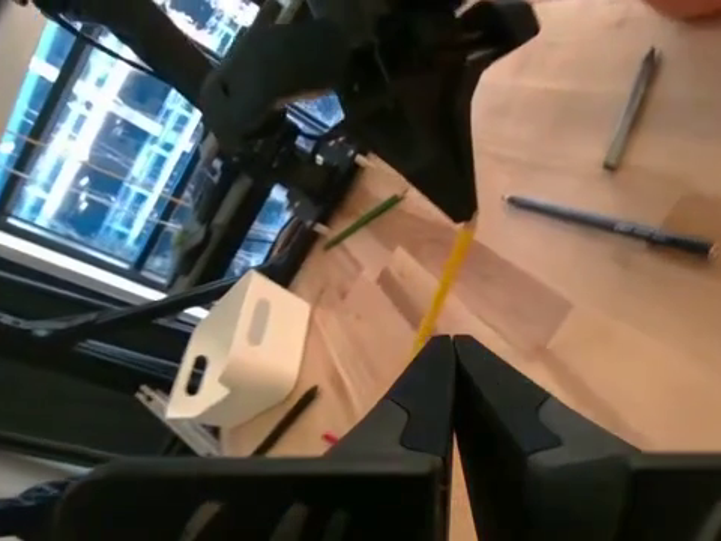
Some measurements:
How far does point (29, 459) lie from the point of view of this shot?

About 9.2 feet from the camera.

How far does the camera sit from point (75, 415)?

Somewhere near 9.3 feet.

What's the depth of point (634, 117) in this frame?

About 0.9 feet.

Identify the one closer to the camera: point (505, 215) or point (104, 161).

Should be point (505, 215).

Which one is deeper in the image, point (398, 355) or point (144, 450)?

Point (144, 450) is the more distant one.

